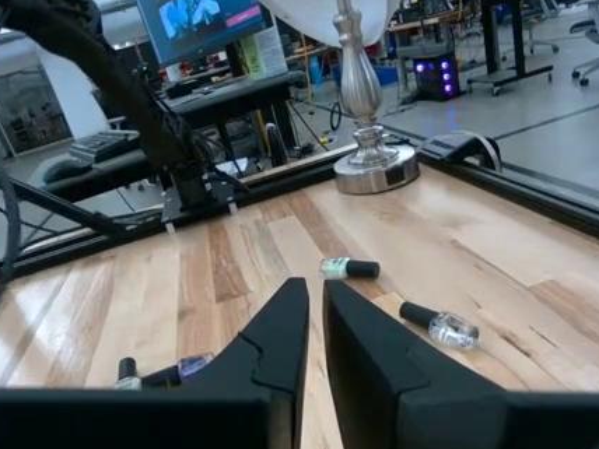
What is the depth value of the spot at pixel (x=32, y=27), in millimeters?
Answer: 453 millimeters
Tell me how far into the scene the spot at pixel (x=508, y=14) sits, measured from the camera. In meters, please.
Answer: 5.180 meters
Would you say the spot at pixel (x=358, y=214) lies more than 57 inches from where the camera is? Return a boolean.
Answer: false
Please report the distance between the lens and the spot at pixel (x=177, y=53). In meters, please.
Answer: 1.371 meters
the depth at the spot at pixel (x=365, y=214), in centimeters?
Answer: 61.0 centimeters
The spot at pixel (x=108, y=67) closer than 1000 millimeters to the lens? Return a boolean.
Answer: true
